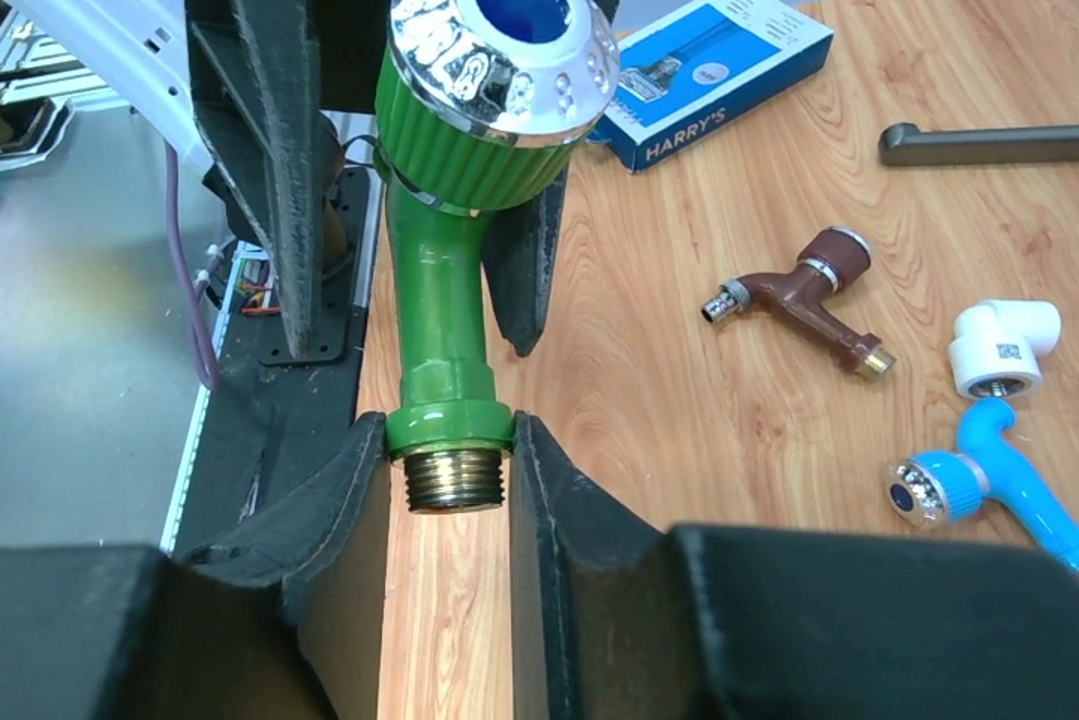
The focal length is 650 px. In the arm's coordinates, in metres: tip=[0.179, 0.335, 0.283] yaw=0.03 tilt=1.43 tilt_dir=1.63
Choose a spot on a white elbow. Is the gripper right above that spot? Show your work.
White elbow: at (1006, 342)
Where the gripper would land: (422, 434)
Gap right in the image ≈ 0.286 m
Gap up in the image ≈ 0.133 m
Image right, in the arm's axes = (cos(yaw), sin(yaw)) = (cos(0.03), sin(0.03)) = (1.000, 0.030)
Image up, in the arm's axes = (-sin(yaw), cos(yaw)) = (-0.030, 1.000)
Move = gap right · image right + gap up · image up = 0.286 · (1.000, 0.030) + 0.133 · (-0.030, 1.000) = (0.282, 0.142) m
Target = tip + move = (0.179, 0.335) + (0.282, 0.142) = (0.461, 0.477) m
Length of the move = √(0.282² + 0.142²) = 0.316 m
Lined up (within 0.02 m)? 0.316 ≥ 0.02, so no
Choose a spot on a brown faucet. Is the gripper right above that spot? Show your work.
Brown faucet: at (801, 293)
Where the gripper would land: (422, 434)
Gap right in the image ≈ 0.197 m
Gap up in the image ≈ 0.190 m
Image right, in the arm's axes = (cos(yaw), sin(yaw)) = (cos(0.03), sin(0.03)) = (1.000, 0.030)
Image up, in the arm's axes = (-sin(yaw), cos(yaw)) = (-0.030, 1.000)
Move = gap right · image right + gap up · image up = 0.197 · (1.000, 0.030) + 0.190 · (-0.030, 1.000) = (0.191, 0.196) m
Target = tip + move = (0.179, 0.335) + (0.191, 0.196) = (0.370, 0.531) m
Length of the move = √(0.191² + 0.196²) = 0.274 m
Lined up (within 0.02 m)? 0.274 ≥ 0.02, so no
